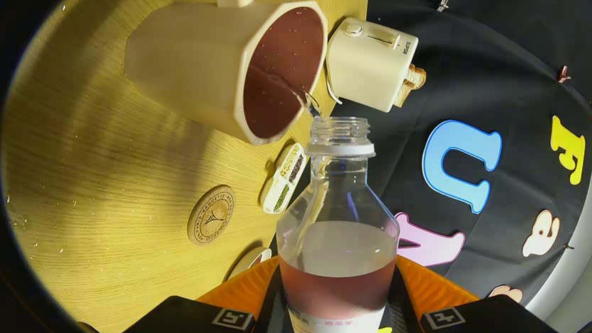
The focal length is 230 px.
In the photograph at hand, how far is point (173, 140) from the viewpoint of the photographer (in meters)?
0.181

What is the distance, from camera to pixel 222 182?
0.270 meters

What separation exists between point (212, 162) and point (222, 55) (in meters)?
0.190

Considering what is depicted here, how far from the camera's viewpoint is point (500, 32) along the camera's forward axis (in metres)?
0.549

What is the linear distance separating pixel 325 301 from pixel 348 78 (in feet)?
1.484

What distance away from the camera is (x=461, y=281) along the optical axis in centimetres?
57.6

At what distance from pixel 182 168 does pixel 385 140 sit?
2.077ft

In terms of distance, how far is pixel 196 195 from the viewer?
0.232 meters

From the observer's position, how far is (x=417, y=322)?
0.062 m

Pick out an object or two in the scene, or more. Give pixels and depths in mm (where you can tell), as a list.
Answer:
- cup [222,67]: 70 mm
- cream toaster [370,63]: 356 mm
- bottle [336,245]: 92 mm
- bench [93,180]
- coaster [211,214]: 256 mm

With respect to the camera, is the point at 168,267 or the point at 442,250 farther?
the point at 442,250

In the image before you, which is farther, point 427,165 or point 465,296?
point 427,165

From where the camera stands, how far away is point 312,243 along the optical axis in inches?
3.78

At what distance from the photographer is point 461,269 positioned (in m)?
0.584

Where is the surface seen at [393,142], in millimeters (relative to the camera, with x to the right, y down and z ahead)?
(305, -88, 687)

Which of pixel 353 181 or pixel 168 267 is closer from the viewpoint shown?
pixel 353 181

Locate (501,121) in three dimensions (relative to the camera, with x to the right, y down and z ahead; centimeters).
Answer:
(75.2, -19.4, 60.3)

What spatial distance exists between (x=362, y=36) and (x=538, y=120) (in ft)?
2.973
